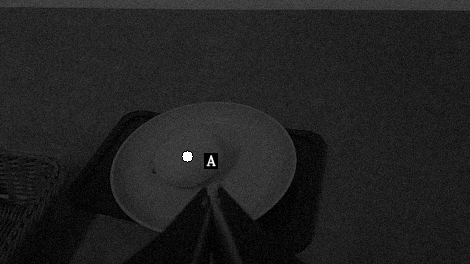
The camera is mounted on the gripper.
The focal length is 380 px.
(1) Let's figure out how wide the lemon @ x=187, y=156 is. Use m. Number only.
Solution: 0.063
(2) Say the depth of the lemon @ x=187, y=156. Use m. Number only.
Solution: 0.380
